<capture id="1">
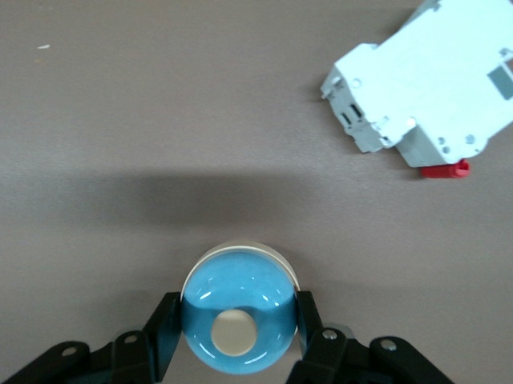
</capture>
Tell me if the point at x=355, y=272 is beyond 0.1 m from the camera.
Yep.

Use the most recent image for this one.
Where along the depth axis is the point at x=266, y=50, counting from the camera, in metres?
0.166 m.

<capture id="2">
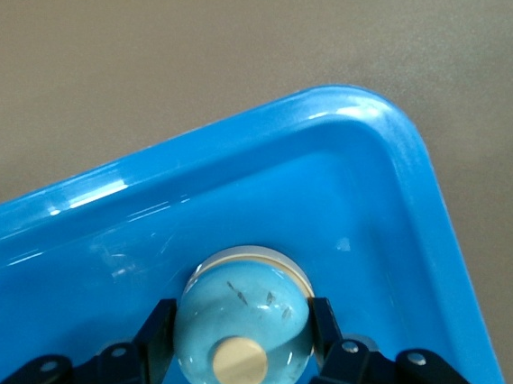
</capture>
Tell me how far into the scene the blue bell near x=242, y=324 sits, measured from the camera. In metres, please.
0.129 m.

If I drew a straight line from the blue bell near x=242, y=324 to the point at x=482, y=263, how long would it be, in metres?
0.119 m.

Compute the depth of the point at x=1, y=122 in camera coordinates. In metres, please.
0.169 m.

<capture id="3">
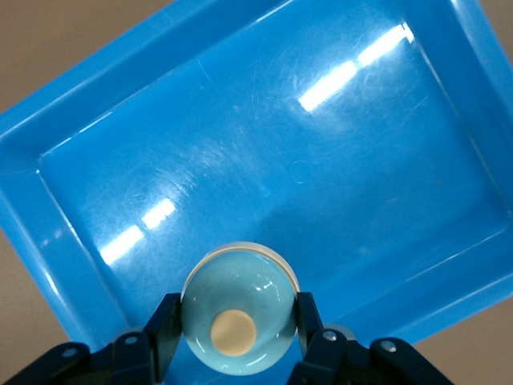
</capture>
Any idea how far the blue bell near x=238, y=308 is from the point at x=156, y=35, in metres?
0.166 m.

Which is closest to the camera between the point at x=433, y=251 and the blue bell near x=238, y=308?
The blue bell near x=238, y=308.

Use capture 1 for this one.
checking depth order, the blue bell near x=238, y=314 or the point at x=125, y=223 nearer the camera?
The blue bell near x=238, y=314.

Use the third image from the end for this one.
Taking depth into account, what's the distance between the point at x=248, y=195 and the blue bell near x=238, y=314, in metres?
0.063 m.

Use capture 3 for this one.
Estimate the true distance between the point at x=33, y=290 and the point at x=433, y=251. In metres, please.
0.305 m.

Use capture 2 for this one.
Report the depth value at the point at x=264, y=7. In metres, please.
0.159 m.

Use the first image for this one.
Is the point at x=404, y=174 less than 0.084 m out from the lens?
Nope.

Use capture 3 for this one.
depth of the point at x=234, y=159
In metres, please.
0.224 m.

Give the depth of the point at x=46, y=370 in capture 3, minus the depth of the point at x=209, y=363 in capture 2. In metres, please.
-0.036 m.

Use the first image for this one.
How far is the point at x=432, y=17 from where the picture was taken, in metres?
0.132 m.

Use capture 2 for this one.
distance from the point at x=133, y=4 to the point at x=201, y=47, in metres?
0.038 m.

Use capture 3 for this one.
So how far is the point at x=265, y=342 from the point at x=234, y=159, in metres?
0.128 m.

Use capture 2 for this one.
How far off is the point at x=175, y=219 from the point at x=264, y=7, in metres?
0.107 m.

